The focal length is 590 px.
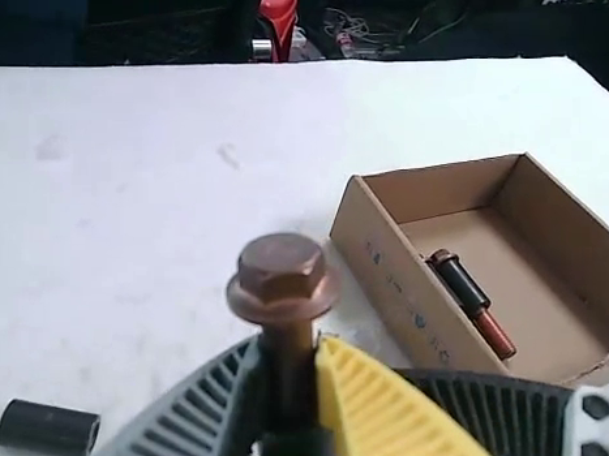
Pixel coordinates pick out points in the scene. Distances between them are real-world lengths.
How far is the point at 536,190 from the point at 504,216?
0.134ft

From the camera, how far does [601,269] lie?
0.443 metres

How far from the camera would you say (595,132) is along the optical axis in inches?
26.06

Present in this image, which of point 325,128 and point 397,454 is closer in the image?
point 397,454

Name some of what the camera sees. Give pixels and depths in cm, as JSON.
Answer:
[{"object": "loose sleeve", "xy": [48, 429], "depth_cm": 28.8}, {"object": "copper bolt", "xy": [283, 287], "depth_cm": 11.3}]

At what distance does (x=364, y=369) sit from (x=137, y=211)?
343 mm

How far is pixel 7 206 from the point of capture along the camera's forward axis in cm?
40.6

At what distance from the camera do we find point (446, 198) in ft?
1.606

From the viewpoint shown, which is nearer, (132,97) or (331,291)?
(331,291)

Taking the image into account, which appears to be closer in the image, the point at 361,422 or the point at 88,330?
the point at 361,422

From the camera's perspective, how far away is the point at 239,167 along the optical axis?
48.5cm

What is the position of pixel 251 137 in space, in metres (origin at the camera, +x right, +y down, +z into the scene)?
(-0.047, -0.079, 0.517)

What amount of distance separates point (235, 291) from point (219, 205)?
0.337 metres

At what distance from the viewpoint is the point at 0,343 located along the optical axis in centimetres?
33.1

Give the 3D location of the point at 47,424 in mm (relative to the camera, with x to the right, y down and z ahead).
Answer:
(-123, 94, 289)

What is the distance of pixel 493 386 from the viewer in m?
0.119

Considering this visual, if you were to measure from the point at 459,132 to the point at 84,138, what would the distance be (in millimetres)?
355

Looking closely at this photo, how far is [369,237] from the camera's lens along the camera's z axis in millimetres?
410
